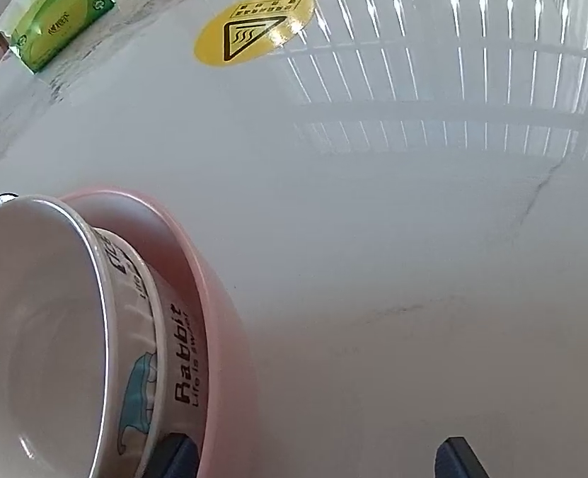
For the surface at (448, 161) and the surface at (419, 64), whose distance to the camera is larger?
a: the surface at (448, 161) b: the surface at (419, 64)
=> b
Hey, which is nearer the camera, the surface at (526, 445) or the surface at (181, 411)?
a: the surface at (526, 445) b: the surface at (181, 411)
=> b
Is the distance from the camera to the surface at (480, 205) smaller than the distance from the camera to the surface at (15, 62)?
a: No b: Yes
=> b
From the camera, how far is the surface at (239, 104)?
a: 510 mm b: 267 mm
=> b
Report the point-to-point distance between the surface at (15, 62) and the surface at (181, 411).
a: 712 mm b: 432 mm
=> a
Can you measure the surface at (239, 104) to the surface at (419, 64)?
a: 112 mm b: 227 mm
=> a
